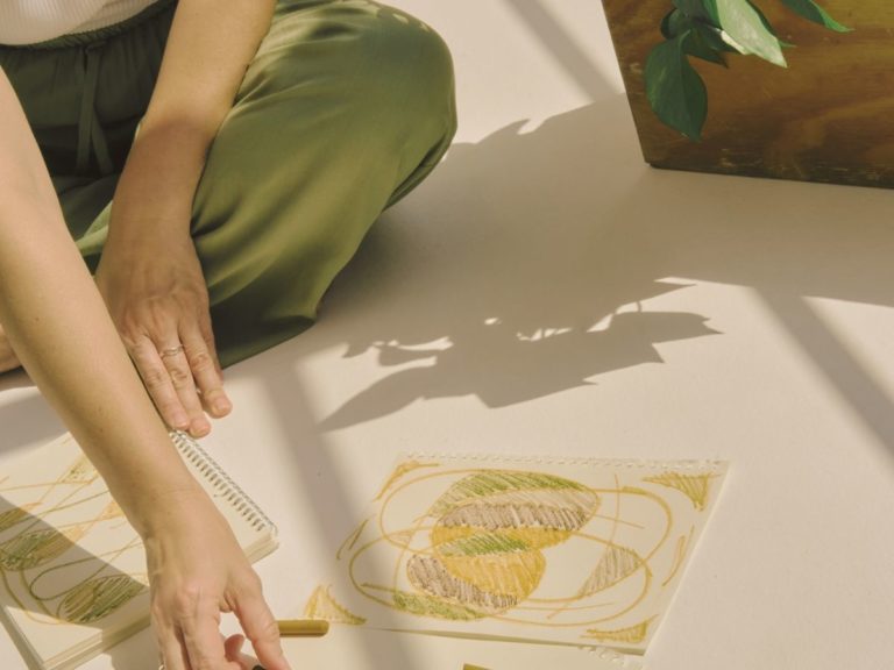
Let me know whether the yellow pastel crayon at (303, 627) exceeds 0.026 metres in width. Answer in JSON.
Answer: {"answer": false}
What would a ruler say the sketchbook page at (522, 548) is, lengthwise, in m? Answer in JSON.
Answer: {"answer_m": 0.29}
